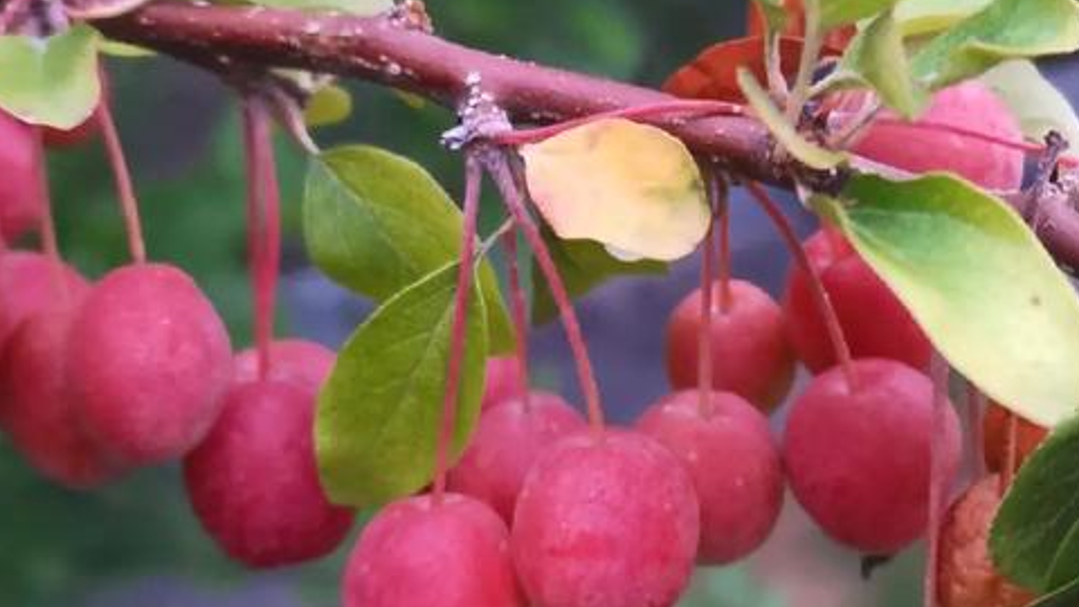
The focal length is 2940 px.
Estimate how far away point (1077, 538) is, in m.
0.22
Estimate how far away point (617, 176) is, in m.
0.23
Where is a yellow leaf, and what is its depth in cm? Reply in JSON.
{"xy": [621, 187], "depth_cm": 22.8}
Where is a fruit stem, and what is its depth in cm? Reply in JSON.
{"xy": [457, 320], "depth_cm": 23.9}
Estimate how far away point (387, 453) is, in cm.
25.1
